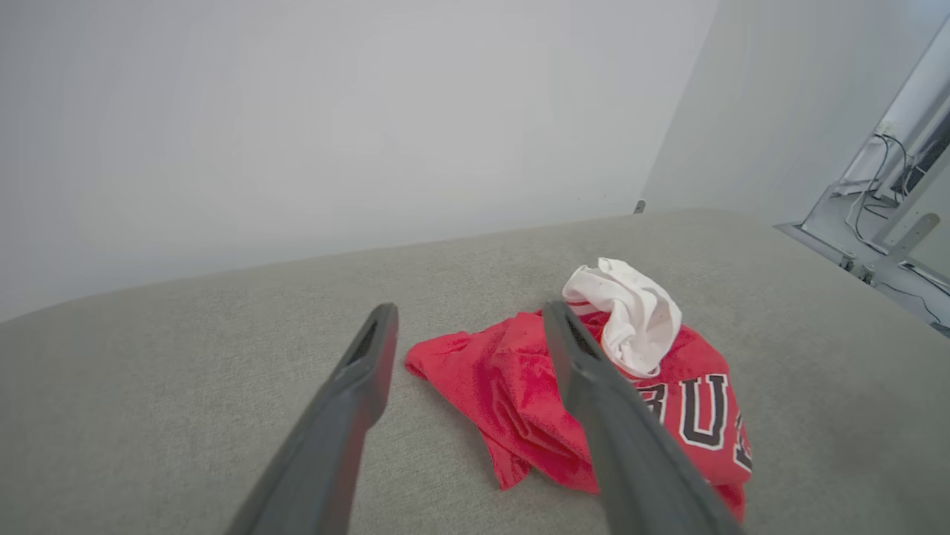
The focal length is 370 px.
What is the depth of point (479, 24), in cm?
46.9
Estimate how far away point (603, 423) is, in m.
0.07
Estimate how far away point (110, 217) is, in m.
0.42
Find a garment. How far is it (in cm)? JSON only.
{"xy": [608, 288], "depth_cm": 26.1}
